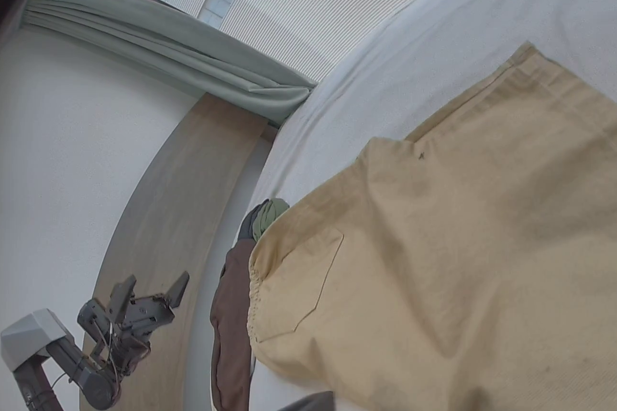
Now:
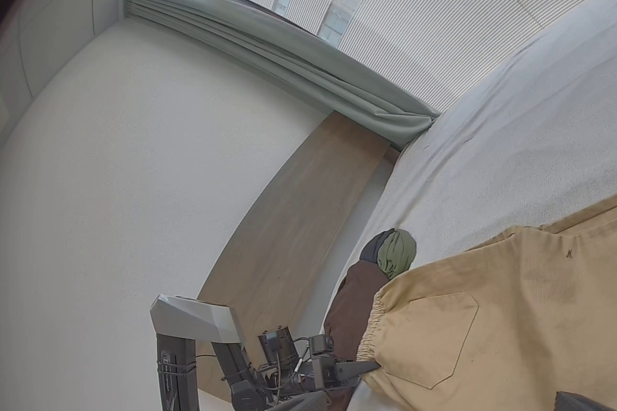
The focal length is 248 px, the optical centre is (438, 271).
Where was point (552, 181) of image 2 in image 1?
[409, 103]
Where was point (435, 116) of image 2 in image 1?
[312, 87]
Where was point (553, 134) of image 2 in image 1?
[413, 67]
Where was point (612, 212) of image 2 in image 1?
[463, 108]
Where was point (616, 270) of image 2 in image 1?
[468, 154]
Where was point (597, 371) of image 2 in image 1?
[462, 254]
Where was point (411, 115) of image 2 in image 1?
[288, 87]
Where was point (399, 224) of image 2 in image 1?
[274, 194]
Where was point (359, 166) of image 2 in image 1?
[235, 148]
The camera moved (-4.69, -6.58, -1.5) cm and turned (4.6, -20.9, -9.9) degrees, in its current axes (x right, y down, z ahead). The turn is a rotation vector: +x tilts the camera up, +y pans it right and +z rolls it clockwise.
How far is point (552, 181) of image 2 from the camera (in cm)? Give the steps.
Match in image 1: (409, 103)
Lens distortion: too large to triangulate
Estimated depth ~ 29.1 cm
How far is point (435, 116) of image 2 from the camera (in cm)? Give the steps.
Match in image 1: (312, 87)
Lens distortion: too large to triangulate
Estimated depth ~ 117.1 cm
